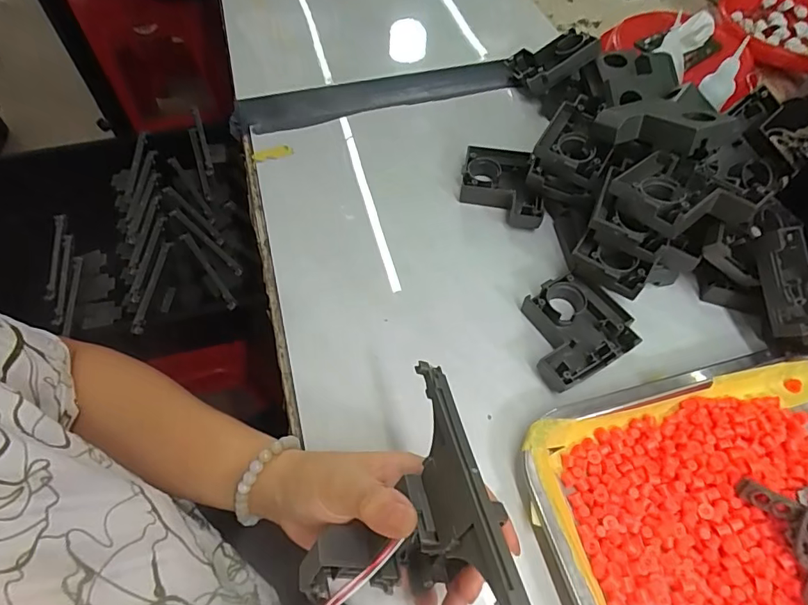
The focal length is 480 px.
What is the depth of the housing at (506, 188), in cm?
44.5
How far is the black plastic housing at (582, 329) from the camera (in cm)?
37.3
